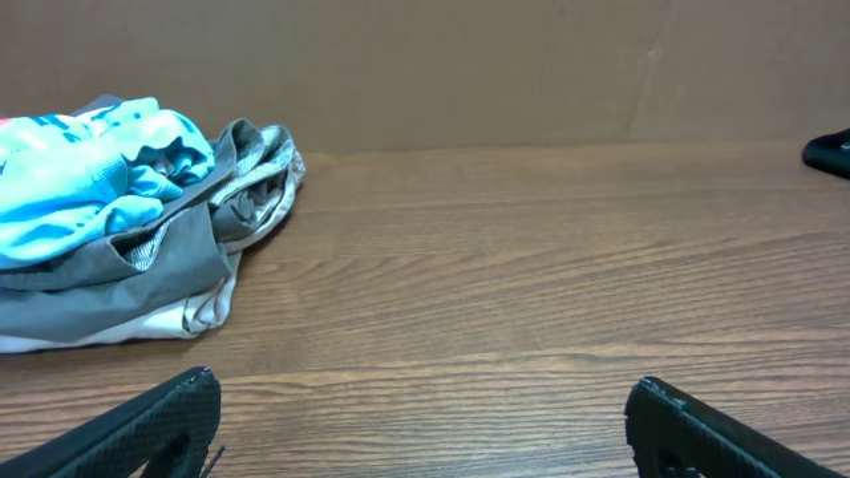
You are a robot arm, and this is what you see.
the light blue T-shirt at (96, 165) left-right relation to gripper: Left
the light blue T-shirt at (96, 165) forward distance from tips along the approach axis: 211 mm
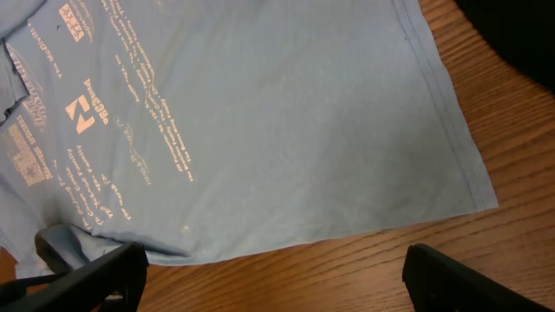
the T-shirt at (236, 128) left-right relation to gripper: Left
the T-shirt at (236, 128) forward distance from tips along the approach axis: 192 mm
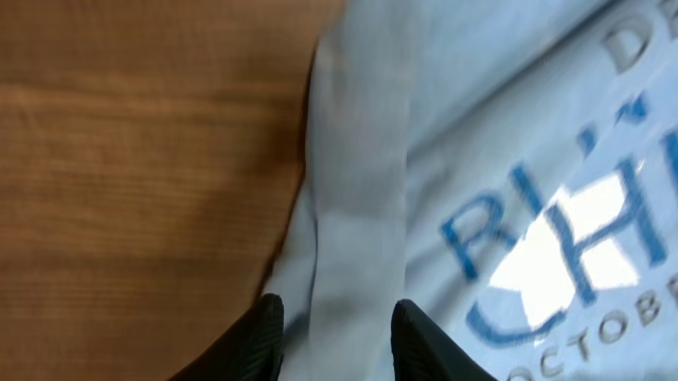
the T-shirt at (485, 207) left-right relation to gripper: Right
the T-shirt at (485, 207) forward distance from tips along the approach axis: 57 mm
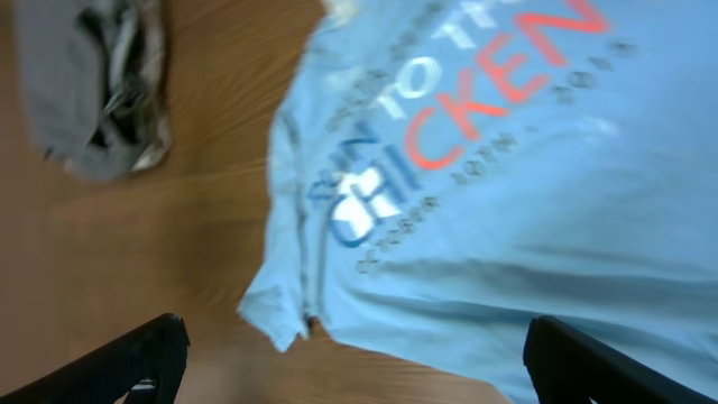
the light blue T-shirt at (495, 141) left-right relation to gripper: Right
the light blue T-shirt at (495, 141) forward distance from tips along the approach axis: 241 mm
